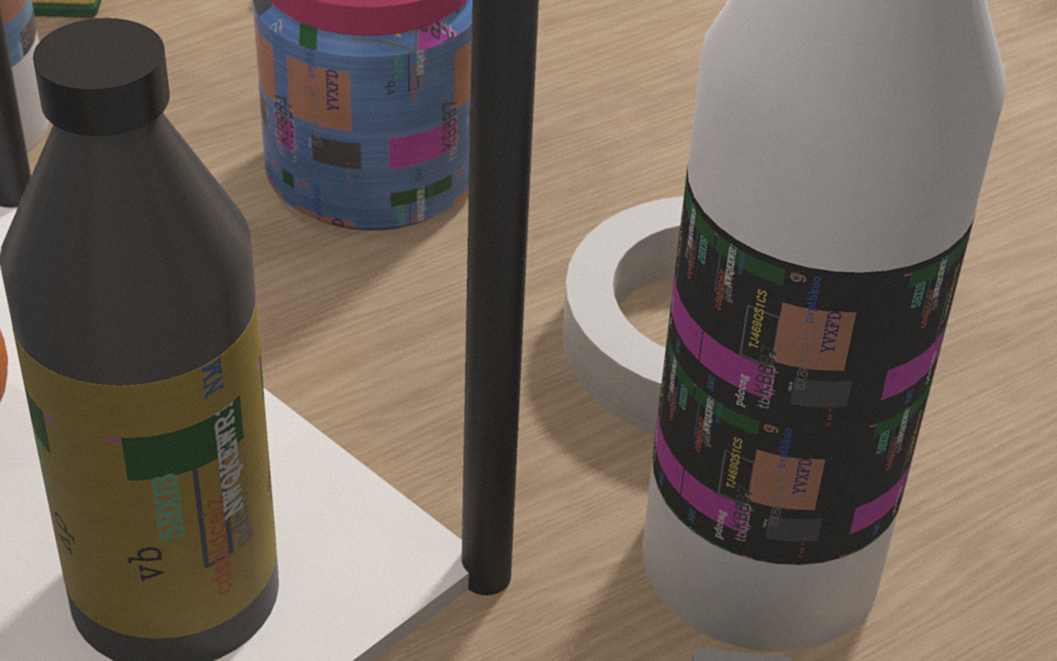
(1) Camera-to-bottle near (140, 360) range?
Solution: 0.442 m
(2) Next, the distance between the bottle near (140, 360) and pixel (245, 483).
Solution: 0.064 m
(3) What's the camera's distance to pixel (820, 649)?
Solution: 0.548 m
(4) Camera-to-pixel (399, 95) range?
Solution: 0.645 m
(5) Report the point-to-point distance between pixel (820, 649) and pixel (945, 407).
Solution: 0.122 m
